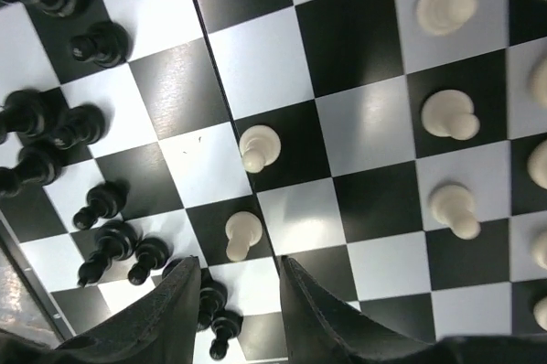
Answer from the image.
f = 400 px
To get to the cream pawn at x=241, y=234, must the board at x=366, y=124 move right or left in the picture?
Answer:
left
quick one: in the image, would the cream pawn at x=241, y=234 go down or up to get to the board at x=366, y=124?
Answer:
up
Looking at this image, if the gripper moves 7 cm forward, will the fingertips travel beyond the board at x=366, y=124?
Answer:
Yes
